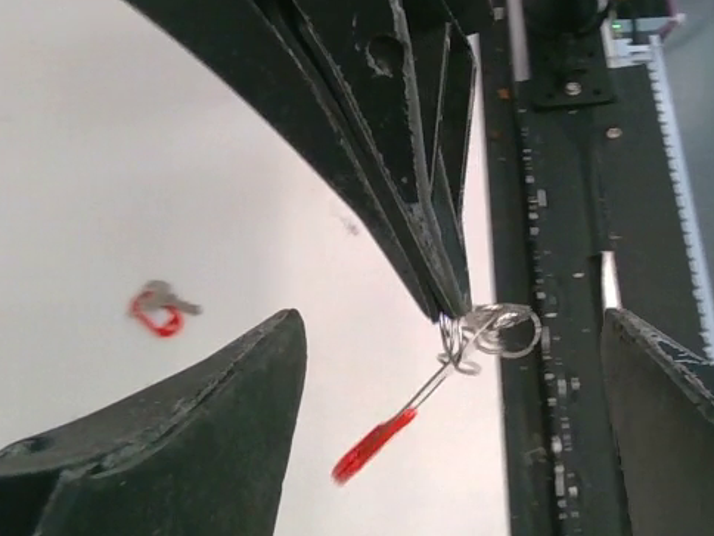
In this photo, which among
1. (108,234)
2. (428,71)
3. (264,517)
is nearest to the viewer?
(264,517)

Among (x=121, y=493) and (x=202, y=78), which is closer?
(x=121, y=493)

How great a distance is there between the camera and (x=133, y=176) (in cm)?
59.4

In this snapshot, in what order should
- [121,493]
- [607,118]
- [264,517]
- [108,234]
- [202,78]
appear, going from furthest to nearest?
[202,78], [108,234], [607,118], [264,517], [121,493]

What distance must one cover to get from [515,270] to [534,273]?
1.5 cm

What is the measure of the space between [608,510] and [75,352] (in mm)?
421

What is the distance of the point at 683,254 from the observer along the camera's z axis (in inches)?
17.87

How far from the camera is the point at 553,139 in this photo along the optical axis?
0.514m

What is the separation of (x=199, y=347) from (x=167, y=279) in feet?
0.221

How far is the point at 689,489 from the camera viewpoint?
8.7cm

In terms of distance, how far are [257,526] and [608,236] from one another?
0.420m

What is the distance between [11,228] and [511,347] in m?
0.444

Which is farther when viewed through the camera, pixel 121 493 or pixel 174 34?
pixel 174 34

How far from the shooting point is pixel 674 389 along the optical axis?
0.092 m

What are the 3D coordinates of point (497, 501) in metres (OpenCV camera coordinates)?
(0.098, 0.161, 0.431)

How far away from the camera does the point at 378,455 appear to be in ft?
1.514

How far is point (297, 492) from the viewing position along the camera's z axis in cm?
46.6

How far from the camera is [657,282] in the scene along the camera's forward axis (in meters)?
0.451

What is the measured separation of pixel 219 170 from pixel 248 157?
0.028 metres

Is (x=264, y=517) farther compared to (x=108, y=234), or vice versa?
(x=108, y=234)

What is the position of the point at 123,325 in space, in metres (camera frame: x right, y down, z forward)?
(-0.183, 0.045, 0.543)

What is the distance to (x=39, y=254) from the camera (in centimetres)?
58.6

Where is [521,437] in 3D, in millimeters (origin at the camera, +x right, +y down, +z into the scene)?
(118, 121, 443)
